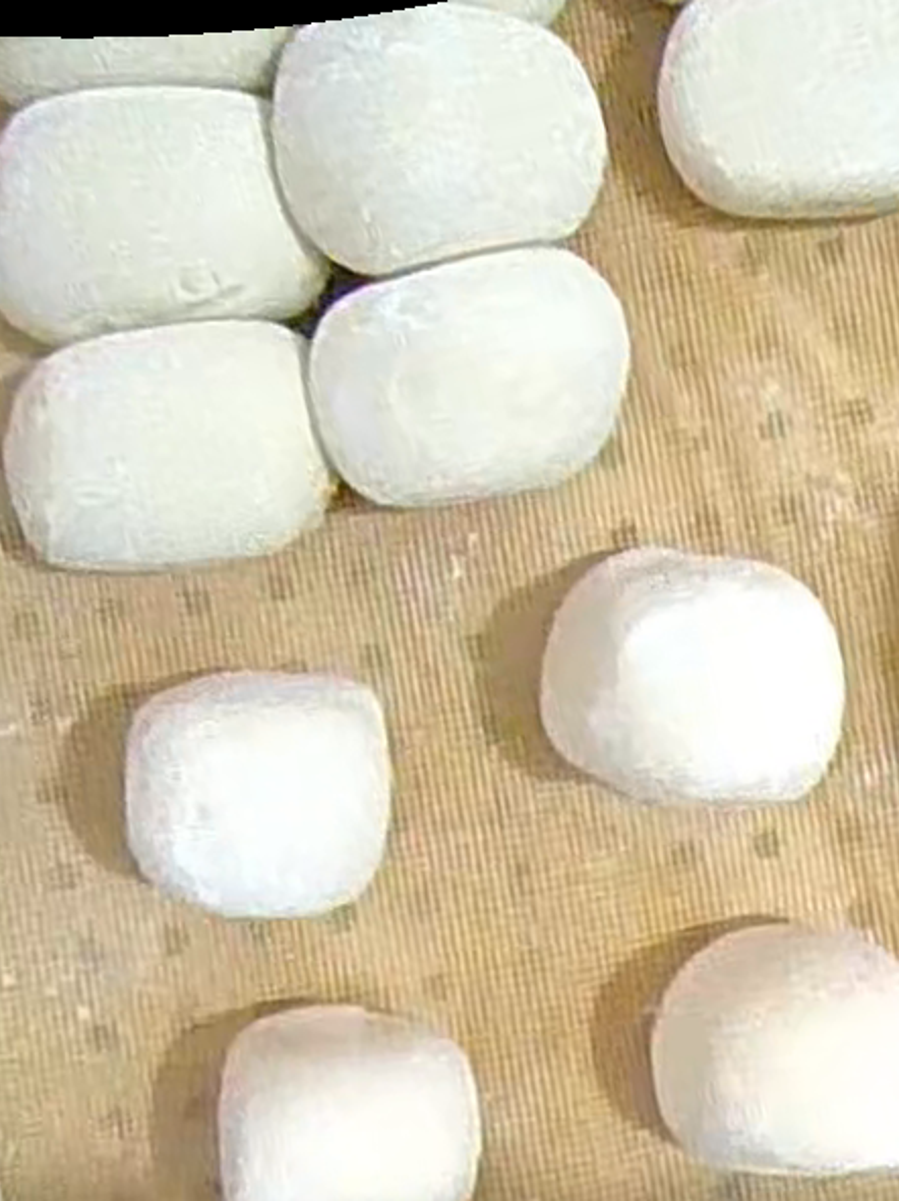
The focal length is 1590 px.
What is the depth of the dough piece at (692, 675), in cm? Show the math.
Edges: (537, 683), (846, 683)
Real span ~ 6.8 cm
Span in the image = 846 - 537 = 309 px
Distance = focal length * real span / span in the image = 1590 * 6.8 / 309 = 35.0 cm
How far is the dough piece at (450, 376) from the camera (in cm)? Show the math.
Edges: (307, 370), (632, 370)
Real span ~ 7.2 cm
Span in the image = 632 - 307 = 325 px
Distance = focal length * real span / span in the image = 1590 * 7.2 / 325 = 35.2 cm
